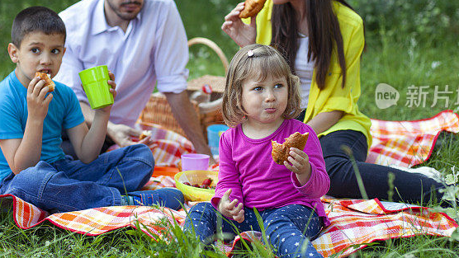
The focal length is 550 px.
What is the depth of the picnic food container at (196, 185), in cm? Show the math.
Opposite edges: (174, 180), (217, 180)
True size ≈ 22.3 cm
Size in the image = 217 − 174 = 43 px
Distance = focal length × true size / size in the image = 550 × 22.3 / 43 = 285.2 cm
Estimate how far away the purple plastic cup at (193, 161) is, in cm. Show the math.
Opposite edges: (180, 162), (210, 161)
True size ≈ 16.9 cm
Size in the image = √((210 − 180)² + (162 − 161)²) = 30 px
Distance = focal length × true size / size in the image = 550 × 16.9 / 30 = 309.8 cm
